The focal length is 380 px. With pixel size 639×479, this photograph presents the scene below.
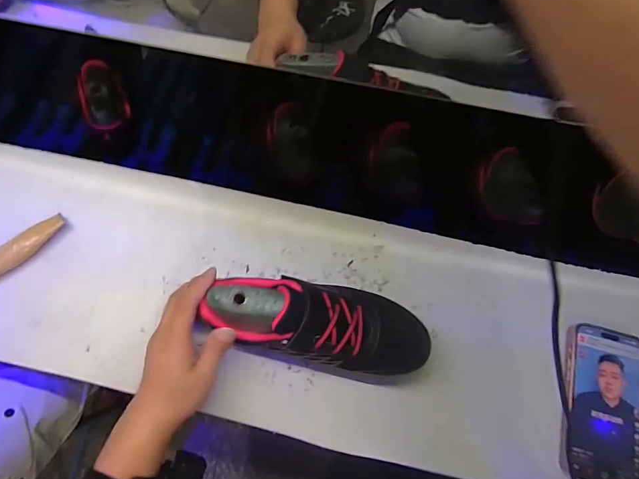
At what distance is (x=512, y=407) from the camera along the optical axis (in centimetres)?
47.4

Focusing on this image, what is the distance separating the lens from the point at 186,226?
0.48 metres

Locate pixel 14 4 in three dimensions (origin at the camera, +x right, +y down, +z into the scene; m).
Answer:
(-0.499, -0.384, 0.591)

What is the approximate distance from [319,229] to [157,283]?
0.692 ft

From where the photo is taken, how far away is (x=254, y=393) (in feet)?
1.39

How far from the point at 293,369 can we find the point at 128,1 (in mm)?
789

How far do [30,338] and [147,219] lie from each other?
0.19m

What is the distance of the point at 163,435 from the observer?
352mm

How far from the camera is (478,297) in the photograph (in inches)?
19.64

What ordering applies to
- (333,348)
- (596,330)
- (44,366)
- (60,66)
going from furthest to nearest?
1. (60,66)
2. (596,330)
3. (44,366)
4. (333,348)

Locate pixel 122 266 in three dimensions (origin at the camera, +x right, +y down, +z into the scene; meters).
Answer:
(-0.243, 0.034, 0.453)

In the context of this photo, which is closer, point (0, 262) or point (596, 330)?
point (0, 262)

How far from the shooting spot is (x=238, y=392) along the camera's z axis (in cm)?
42.2

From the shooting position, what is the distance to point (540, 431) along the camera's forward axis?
1.504ft

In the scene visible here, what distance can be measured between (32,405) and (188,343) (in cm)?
39.0

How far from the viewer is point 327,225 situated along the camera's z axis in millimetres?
498

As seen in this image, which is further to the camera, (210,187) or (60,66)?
(60,66)

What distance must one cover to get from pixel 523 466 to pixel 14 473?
0.70m

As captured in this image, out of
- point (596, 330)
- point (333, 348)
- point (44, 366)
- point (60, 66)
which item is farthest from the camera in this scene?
point (60, 66)

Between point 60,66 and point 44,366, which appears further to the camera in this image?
point 60,66

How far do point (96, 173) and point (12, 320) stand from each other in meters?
0.21

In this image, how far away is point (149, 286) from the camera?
17.73 inches

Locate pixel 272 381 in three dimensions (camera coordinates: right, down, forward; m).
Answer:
(-0.054, 0.161, 0.430)
